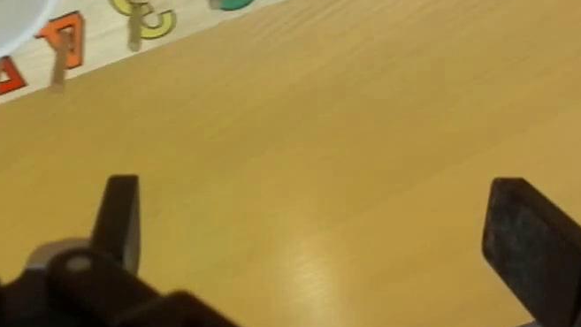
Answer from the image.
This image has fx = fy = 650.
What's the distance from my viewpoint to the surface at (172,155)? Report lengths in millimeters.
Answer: 421 millimeters
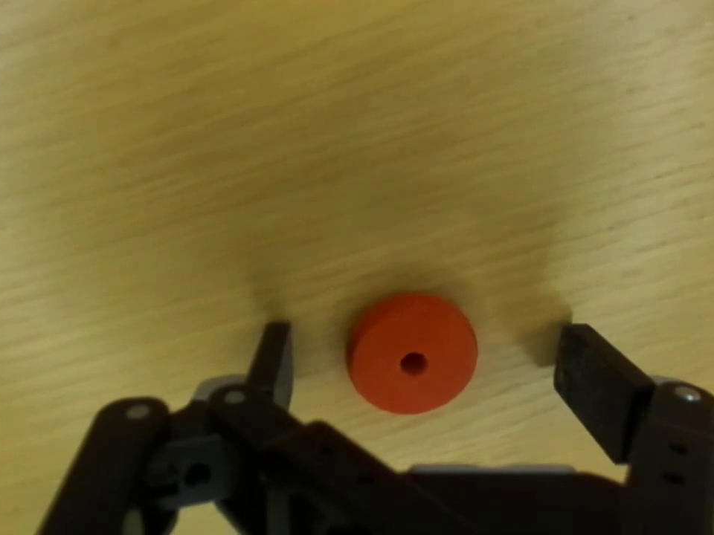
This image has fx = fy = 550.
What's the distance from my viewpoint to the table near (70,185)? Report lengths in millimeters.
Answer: 134 millimeters
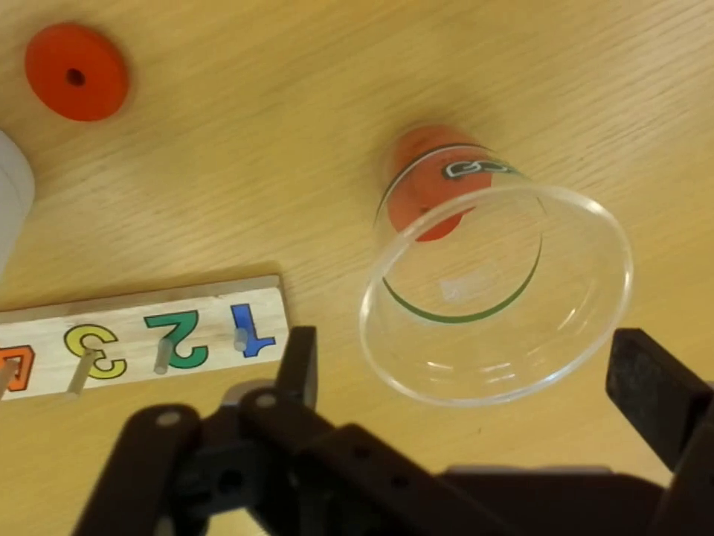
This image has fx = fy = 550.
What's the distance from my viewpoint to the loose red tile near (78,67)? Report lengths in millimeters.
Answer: 216 millimeters
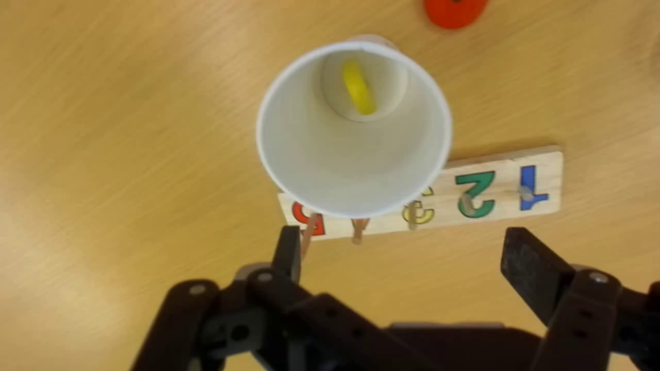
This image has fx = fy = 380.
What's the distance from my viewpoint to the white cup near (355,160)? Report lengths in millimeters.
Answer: 229 millimeters
